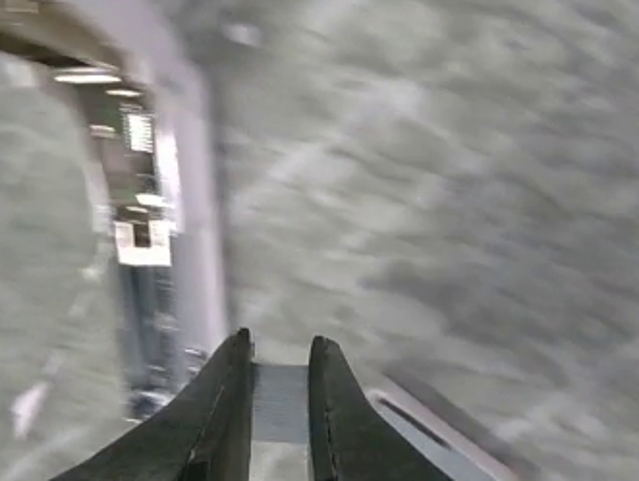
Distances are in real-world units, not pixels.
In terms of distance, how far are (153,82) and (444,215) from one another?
0.296ft

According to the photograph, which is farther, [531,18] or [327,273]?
[327,273]

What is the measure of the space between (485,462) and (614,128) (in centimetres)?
10.4

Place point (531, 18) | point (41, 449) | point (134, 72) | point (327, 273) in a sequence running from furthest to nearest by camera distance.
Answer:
point (41, 449) > point (327, 273) > point (531, 18) > point (134, 72)

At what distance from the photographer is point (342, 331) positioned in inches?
8.95

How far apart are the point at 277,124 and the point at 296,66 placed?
17 millimetres

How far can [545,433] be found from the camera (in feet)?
0.756

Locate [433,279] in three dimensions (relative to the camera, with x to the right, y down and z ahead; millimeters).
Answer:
(33, 11, 220)

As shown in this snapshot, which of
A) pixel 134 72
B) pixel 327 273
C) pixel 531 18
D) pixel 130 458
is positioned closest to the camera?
pixel 130 458

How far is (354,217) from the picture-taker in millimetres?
217

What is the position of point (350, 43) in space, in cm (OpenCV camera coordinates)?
(0.8, -5.2, 20.4)

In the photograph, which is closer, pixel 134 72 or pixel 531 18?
pixel 134 72

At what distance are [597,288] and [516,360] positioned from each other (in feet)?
0.102

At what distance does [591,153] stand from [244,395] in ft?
0.422

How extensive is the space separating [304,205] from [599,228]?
0.082 metres

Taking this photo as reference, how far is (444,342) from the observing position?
225mm

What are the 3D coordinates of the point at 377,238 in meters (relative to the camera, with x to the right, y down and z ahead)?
(0.016, 0.000, 0.218)

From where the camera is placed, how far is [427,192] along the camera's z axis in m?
0.213

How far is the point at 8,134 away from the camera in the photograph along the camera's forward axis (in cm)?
22.0

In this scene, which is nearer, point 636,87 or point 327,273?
point 636,87

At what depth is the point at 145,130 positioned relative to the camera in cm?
17.8

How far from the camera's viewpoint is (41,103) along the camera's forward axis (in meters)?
0.217

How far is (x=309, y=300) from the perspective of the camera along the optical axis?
0.226m
